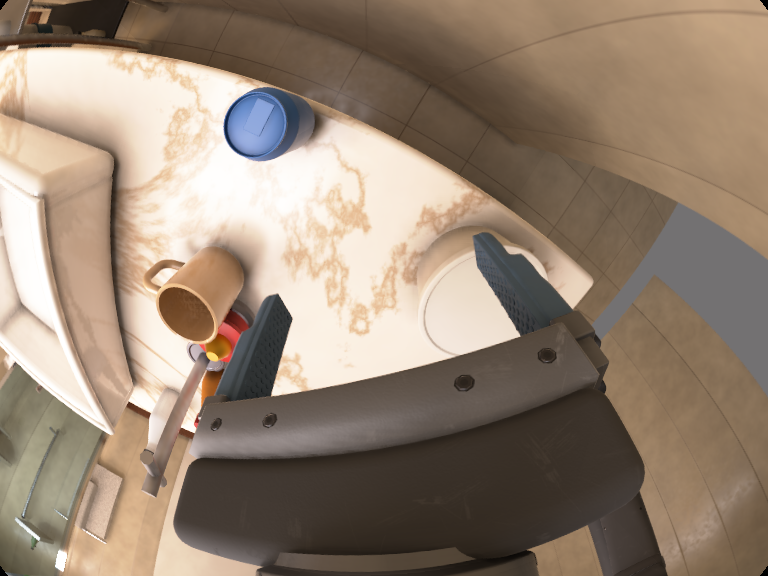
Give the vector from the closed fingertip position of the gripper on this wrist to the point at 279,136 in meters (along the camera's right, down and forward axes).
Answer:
(-0.064, -0.095, 0.007)

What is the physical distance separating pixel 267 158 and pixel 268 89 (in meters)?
0.050

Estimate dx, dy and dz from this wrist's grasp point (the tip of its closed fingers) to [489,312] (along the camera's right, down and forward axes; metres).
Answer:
(0.109, 0.029, 0.115)

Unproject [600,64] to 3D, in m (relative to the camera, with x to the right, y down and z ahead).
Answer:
(0.297, -0.307, 0.223)

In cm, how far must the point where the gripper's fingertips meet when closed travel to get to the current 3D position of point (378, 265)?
16.4

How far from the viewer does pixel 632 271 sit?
1.457 m

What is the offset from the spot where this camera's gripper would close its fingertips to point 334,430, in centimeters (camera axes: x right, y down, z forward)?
(-0.7, 3.7, -9.5)

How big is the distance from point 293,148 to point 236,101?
2.47 inches

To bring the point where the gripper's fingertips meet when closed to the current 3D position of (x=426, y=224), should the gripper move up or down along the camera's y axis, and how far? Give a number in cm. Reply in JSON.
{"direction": "up", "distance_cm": 6.2}

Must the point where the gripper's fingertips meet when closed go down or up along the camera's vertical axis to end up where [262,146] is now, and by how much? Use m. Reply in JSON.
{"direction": "up", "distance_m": 0.090}

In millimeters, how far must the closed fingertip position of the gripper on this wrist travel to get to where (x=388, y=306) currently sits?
197

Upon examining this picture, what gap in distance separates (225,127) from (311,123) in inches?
3.09

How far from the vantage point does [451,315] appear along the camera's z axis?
0.268 m

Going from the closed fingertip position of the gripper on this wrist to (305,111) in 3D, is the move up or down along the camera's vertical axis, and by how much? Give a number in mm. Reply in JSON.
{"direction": "up", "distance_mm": 131}

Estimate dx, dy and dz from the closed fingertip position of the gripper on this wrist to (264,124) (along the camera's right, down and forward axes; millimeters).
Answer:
(-74, -102, 0)

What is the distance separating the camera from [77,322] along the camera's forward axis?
21.6cm

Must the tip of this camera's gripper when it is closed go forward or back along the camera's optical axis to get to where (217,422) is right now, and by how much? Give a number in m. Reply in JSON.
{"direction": "back", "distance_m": 0.086}

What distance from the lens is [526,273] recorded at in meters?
0.103

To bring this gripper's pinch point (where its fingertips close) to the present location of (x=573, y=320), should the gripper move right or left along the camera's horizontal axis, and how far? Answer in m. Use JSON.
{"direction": "right", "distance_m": 0.064}

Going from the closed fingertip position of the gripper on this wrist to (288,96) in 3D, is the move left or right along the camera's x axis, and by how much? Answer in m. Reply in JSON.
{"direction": "left", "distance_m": 0.061}
